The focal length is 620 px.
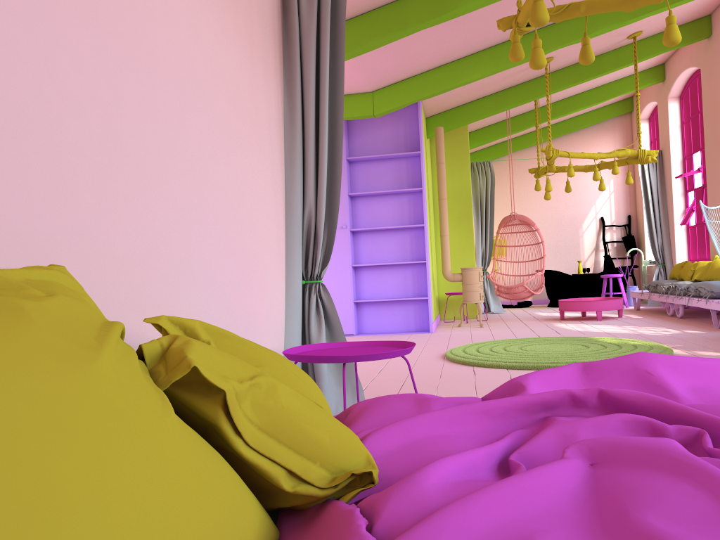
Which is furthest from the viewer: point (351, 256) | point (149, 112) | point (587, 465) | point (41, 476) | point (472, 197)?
point (472, 197)

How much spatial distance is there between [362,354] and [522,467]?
1571 millimetres

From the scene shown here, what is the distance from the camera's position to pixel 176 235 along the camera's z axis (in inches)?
85.2

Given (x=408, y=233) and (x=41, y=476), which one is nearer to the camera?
(x=41, y=476)

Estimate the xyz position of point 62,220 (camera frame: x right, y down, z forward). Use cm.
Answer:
(-74, -14, 155)

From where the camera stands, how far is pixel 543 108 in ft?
35.7

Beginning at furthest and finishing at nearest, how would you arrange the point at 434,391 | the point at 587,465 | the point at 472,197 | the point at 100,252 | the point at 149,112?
the point at 472,197
the point at 434,391
the point at 149,112
the point at 100,252
the point at 587,465

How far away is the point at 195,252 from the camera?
2315 mm

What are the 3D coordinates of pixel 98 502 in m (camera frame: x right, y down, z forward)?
(-0.28, 0.24, 0.66)

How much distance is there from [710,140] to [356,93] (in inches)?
205

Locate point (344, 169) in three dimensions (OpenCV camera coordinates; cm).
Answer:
(-20, -141, 817)

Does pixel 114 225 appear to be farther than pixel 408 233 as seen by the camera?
No

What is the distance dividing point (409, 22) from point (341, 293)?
3.85 meters

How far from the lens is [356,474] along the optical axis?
1184mm

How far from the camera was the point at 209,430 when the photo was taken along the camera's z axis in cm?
116

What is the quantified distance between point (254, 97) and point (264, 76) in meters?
0.24

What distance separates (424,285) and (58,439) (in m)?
7.67

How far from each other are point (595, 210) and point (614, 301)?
15.7ft

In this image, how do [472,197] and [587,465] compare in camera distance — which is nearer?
[587,465]

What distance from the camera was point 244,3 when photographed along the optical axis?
3.00 meters

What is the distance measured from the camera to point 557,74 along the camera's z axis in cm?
890

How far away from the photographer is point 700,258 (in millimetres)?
9993

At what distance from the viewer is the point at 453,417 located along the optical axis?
1.46m
